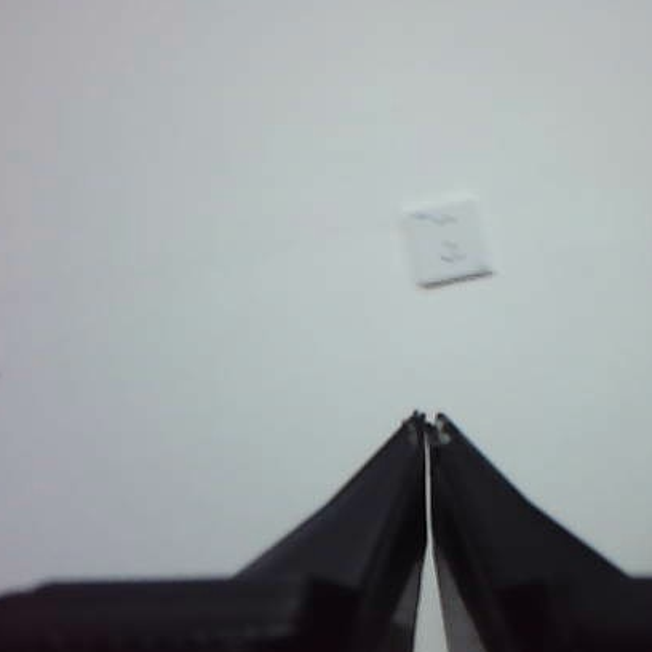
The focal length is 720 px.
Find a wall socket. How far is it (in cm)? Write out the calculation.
Position in the image: (448, 242)
Edges: (436, 200), (454, 283)
Apparent size = sqrt((454 - 436)^2 + (283 - 200)^2) = 85 px
True size ≈ 9.5 cm
Depth = focal length * true size / apparent size = 720 * 9.5 / 85 = 80.5 cm
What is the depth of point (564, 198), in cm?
82.7
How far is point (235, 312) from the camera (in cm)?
79.9
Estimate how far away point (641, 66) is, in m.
0.836
